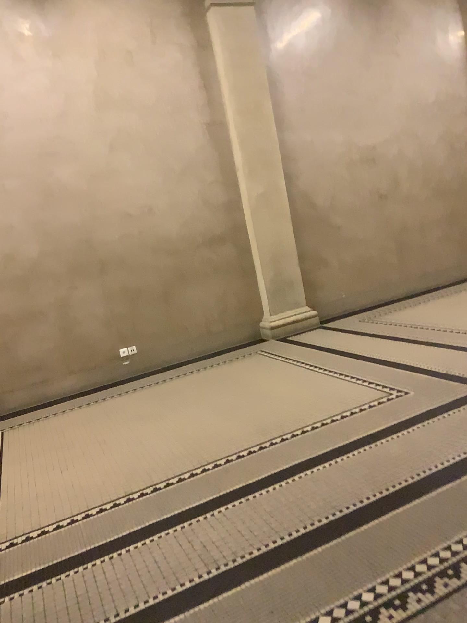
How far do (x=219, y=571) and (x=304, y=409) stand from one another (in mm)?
1851

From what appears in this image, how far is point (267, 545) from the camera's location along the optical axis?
2268mm

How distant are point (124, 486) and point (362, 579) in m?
1.65

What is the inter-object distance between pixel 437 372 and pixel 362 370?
0.67 meters

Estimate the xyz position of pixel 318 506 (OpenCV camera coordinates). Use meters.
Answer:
(0.42, 0.97, 2.49)

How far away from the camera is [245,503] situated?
8.71ft

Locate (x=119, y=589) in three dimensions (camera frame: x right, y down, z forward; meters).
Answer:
(-0.47, 1.19, 2.16)

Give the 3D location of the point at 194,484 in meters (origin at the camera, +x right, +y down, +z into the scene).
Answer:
(-0.22, 1.04, 2.99)

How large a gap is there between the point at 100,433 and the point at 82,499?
3.68 feet

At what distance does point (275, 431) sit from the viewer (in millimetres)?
3559

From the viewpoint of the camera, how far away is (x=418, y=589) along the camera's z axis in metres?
1.85

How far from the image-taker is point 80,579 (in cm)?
229

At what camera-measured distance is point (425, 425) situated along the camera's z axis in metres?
3.15

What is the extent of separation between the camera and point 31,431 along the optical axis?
4602 mm

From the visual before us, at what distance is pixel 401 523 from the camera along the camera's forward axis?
2.25 m

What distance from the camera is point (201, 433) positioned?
3.78 meters
